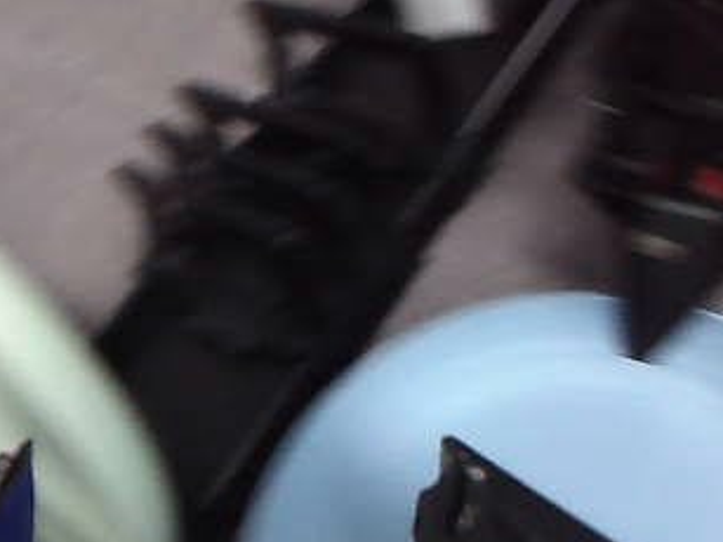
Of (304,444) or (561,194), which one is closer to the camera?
(304,444)

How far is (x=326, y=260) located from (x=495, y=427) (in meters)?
0.098

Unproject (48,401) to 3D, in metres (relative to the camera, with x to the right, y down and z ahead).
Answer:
(-0.087, 0.037, 0.290)

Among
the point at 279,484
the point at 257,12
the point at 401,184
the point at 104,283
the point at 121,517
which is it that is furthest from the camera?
the point at 104,283

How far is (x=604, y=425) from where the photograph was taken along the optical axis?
36.3cm

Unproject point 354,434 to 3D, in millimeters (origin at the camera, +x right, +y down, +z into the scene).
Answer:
(-3, 55, 361)

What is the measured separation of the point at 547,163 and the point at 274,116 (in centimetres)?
12.1

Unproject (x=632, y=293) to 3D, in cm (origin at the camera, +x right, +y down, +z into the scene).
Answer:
(8.3, 0.7, 34.5)

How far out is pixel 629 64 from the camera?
32.7 centimetres

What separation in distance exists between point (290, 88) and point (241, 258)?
0.083 m

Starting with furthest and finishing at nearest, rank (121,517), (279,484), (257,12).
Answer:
(257,12) → (279,484) → (121,517)

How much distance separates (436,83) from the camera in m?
0.443

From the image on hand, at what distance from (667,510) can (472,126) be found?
184mm

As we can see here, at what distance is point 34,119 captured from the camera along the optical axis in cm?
62.0

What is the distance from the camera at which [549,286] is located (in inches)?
17.30

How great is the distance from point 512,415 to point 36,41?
43.5 cm

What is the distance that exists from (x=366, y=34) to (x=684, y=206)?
0.569ft

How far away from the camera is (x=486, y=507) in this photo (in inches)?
4.39

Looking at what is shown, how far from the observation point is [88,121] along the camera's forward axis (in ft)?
1.975

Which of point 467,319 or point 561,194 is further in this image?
point 561,194

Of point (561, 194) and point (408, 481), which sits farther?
point (561, 194)

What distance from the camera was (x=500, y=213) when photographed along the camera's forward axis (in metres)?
0.467

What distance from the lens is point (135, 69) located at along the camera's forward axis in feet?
2.006
